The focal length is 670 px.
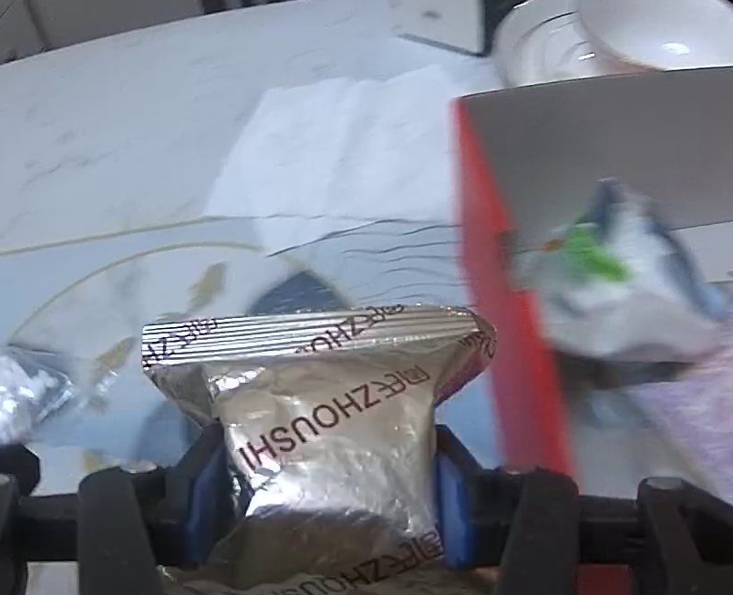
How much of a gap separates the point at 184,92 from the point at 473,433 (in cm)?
38.2

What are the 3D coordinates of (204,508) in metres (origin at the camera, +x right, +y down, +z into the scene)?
(-0.026, 0.035, 0.106)

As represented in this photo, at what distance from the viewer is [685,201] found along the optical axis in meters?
0.350

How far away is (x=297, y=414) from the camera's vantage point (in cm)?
13.4

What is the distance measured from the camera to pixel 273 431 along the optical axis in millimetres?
131

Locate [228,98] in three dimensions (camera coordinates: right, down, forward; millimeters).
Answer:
(-109, -158, 518)

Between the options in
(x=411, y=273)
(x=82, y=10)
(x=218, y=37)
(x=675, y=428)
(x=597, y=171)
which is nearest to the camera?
(x=675, y=428)

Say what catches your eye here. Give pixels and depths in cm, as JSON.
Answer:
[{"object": "open red box", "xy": [506, 251], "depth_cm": 24.3}, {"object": "silver foil snack packet", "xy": [328, 424], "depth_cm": 13.2}]

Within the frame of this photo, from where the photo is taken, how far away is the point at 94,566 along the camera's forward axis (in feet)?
0.219

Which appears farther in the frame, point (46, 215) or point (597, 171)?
point (46, 215)

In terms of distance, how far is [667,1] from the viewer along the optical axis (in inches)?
15.14

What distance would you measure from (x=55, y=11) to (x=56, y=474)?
4.104ft

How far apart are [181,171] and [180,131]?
0.053 m

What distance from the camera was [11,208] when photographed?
0.474 meters

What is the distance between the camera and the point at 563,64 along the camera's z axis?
43.0cm

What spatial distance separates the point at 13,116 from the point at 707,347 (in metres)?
0.600

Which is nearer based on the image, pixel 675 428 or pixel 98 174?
pixel 675 428

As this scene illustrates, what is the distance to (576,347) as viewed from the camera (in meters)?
0.260
